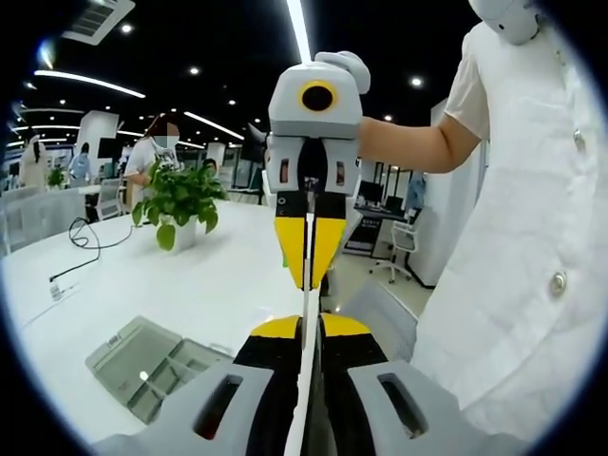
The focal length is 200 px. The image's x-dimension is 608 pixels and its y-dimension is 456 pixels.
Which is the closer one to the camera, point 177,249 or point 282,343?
point 282,343

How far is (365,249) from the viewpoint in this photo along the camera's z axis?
9.864 ft

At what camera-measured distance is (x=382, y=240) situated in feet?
9.55

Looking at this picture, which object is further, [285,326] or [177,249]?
[177,249]

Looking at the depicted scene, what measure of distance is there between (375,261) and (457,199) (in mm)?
1529

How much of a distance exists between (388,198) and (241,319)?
11.512 ft

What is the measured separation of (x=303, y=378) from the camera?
0.25m

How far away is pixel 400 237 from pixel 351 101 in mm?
2427

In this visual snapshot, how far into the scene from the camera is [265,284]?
52.3cm

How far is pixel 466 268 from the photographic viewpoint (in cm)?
13.1

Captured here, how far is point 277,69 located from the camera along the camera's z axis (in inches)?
107.18

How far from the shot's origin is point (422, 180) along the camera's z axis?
242.5cm

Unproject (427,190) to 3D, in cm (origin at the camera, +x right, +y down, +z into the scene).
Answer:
(163.1, -49.8, 236.0)

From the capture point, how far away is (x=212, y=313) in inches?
14.15

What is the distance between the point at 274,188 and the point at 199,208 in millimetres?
559

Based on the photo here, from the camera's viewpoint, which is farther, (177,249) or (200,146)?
(200,146)

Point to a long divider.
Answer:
[306, 301]

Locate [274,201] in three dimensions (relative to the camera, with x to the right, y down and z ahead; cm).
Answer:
(-2.5, -1.9, 14.6)
